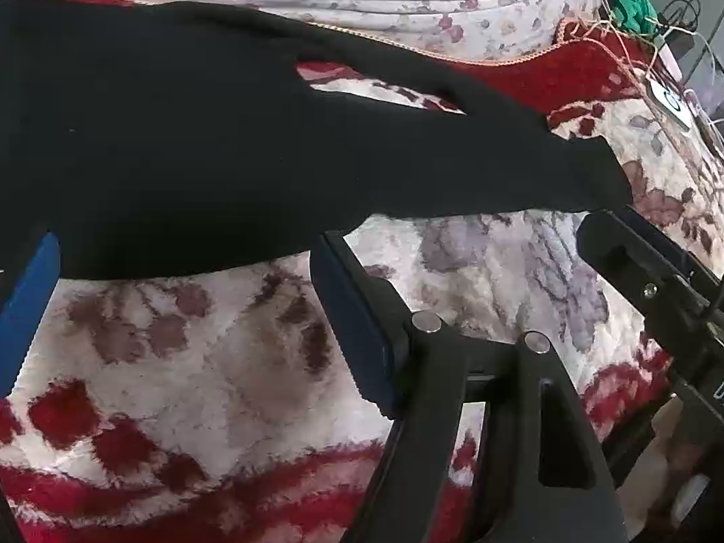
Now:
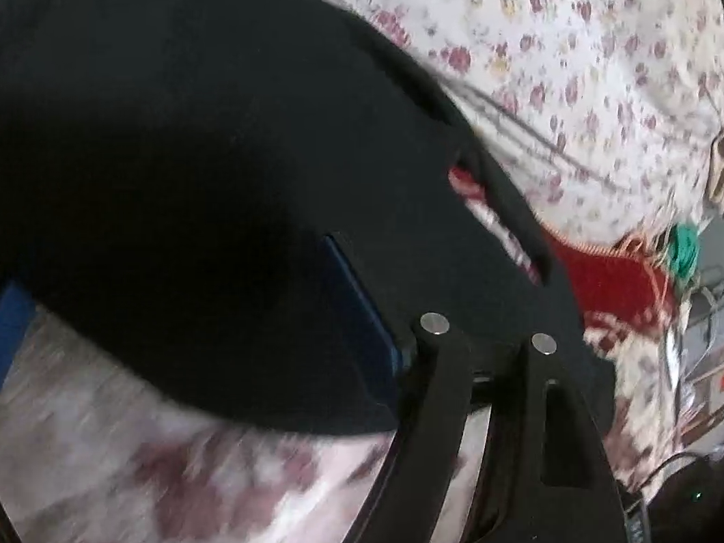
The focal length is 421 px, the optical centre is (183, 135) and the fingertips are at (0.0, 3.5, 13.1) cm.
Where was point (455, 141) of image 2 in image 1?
[288, 48]
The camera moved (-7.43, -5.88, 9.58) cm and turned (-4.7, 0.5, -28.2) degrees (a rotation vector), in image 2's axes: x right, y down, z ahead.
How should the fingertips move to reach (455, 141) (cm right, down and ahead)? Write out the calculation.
Match in image 1: (288, 48)
Lens distortion: too large to triangulate
Depth by eye ≈ 27.0 cm
Right of the camera ≈ 20.6 cm
Down from the camera ≈ 0.5 cm
Offset = (right, down, depth) − fingertips = (20.6, 0.5, 27.0) − (0.0, 3.5, 13.1) = (20.6, -3.0, 13.9) cm
Would the fingertips close on that exact spot? no
